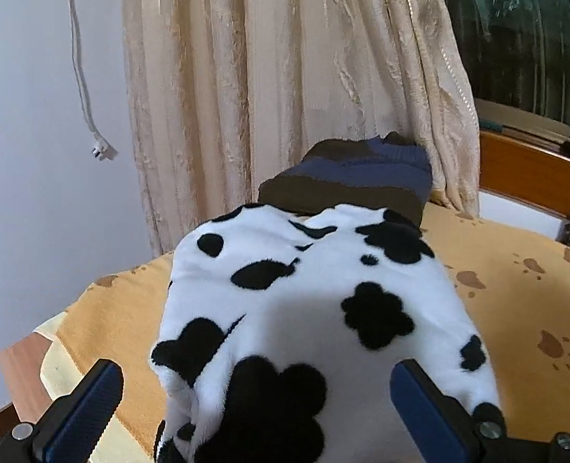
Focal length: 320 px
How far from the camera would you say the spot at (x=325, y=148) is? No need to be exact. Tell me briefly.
It's about 61 cm away.
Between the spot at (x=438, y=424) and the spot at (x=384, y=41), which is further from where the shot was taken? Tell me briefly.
My answer is the spot at (x=384, y=41).
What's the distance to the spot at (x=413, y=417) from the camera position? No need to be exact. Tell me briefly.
Roughly 8 cm from the viewpoint.
